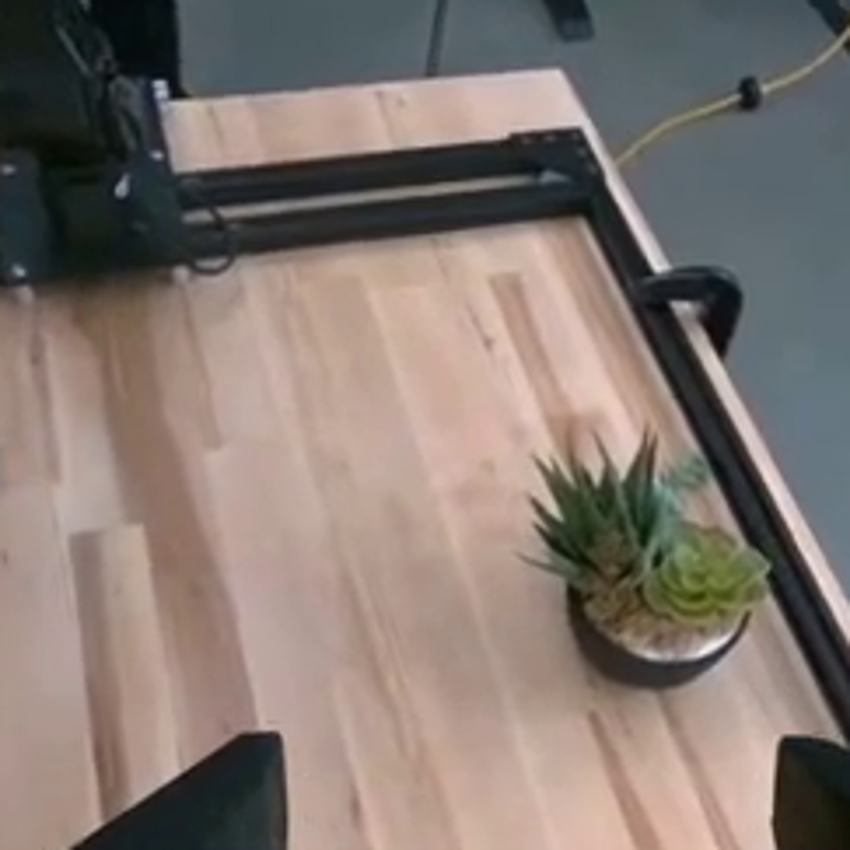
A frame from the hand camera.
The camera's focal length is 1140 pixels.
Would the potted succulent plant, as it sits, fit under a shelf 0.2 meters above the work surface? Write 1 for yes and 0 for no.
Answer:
1
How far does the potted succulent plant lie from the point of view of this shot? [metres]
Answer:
approx. 0.601 meters
